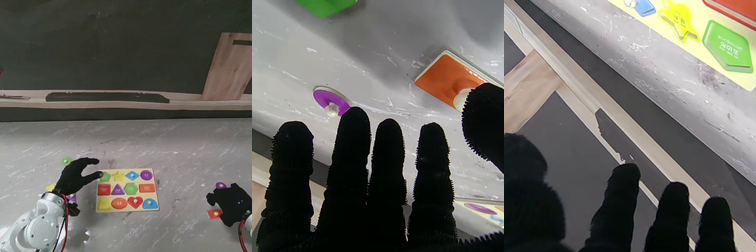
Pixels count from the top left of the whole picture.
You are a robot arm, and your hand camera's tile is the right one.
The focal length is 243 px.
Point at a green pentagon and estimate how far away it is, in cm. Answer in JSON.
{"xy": [728, 46], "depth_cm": 18.0}
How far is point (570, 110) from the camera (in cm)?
58.0
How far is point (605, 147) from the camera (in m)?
0.54
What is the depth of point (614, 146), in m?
0.52
